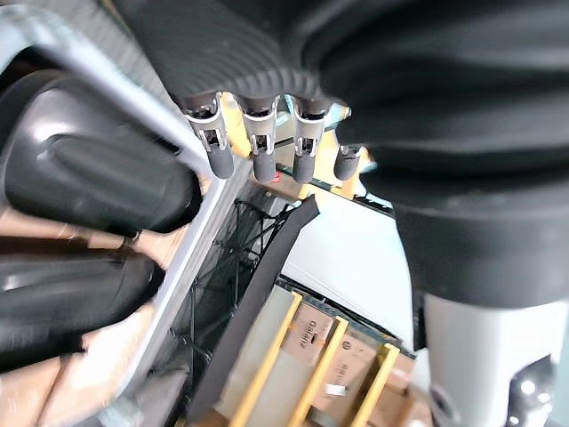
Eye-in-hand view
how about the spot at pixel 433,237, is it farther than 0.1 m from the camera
no
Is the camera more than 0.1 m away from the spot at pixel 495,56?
no
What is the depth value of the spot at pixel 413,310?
0.083 m
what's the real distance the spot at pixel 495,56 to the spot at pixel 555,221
0.033 m
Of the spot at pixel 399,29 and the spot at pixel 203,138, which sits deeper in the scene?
the spot at pixel 203,138
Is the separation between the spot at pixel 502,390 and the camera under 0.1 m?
yes
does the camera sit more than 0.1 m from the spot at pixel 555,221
no
